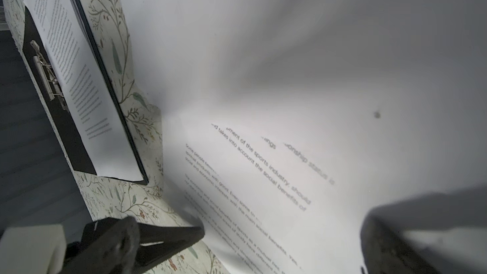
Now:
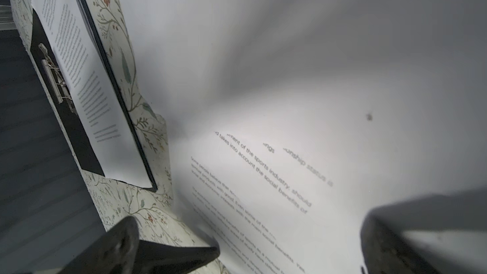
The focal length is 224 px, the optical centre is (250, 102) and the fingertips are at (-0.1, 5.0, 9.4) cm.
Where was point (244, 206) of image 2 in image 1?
[239, 197]
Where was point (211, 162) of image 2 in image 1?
[207, 154]
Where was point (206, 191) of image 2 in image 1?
[199, 179]
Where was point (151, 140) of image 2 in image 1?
[142, 131]
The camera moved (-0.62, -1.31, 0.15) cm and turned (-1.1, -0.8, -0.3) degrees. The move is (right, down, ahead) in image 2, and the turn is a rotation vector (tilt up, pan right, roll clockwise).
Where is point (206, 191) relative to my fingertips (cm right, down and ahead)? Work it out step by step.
In image 1: (199, 179)
Lens distortion: small
Corrected for the turn = (199, 179) rotated by (1.1, 0.8, 0.3) degrees = (202, 174)
Parallax in y = 174 - 191 = -17 px
Pixels from centre = 174 - 102 = 72 px
Depth = (focal length * move down - pixels from centre * move ahead) / parallax = (224 * (-1.31) - 72 * 0.15) / (-17) = (-293.44 - 10.8) / (-17) = -304.24 / (-17) = 17.9 cm
Right of the camera ≈ -3.5 cm
Down from the camera ≈ 6.7 cm
From the fingertips = (right, down, depth) - fingertips = (-3.5, 6.7, 17.9) - (-0.1, 5.0, 9.4) = (-3.4, 1.7, 8.5) cm
Between the fingers? no
